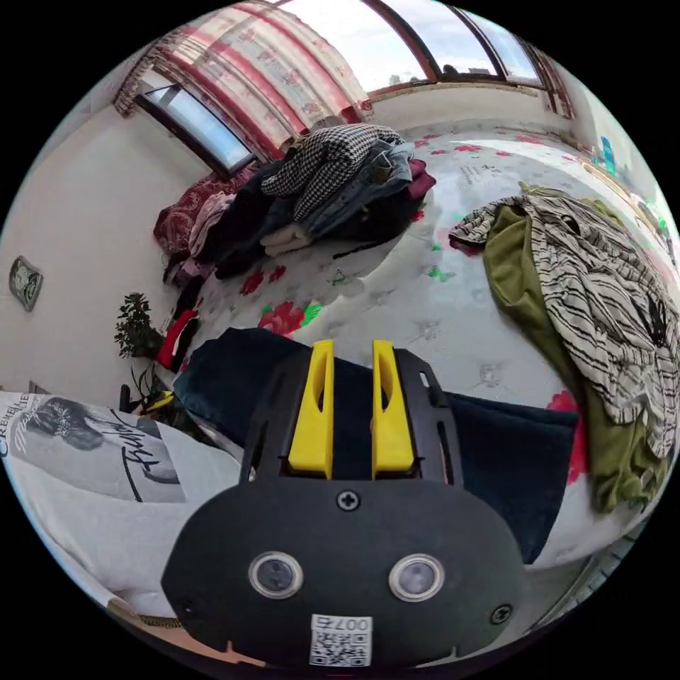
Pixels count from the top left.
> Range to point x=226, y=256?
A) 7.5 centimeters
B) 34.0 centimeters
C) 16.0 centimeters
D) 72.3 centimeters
D
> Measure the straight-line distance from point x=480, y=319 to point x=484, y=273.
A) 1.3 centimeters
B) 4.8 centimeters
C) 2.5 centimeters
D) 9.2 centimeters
D
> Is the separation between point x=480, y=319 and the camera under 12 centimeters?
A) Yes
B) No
B
